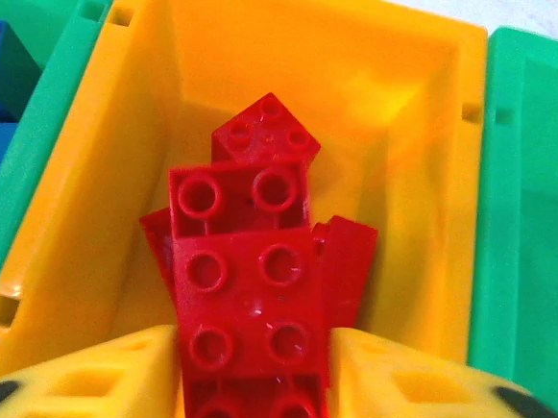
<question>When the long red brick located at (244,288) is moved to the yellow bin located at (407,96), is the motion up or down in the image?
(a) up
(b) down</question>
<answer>a</answer>
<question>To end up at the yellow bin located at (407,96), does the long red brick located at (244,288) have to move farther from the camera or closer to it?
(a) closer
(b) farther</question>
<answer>b</answer>
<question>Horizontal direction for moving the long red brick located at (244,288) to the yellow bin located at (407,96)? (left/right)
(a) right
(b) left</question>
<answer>a</answer>
